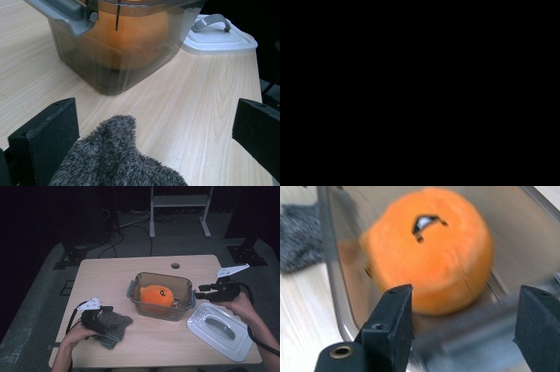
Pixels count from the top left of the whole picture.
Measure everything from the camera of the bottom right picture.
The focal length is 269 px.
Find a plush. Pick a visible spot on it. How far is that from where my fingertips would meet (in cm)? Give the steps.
Where the fingertips would meet: at (460, 306), depth: about 11.2 cm
Plush: at (431, 254), depth: about 21.6 cm
Forward = object depth - fingertip depth = 21.6 - 11.2 = 10.4 cm
Right of the fingertips: about -1.5 cm
Down from the fingertips: about -3.4 cm
Total distance = sqrt(forward^2 + right^2 + down^2) = sqrt(10.4^2 + (-1.5)^2 + (-3.4)^2) = 11.0 cm
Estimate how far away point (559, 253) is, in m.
0.188
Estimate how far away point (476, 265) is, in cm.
22.3
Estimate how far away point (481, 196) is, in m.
0.285
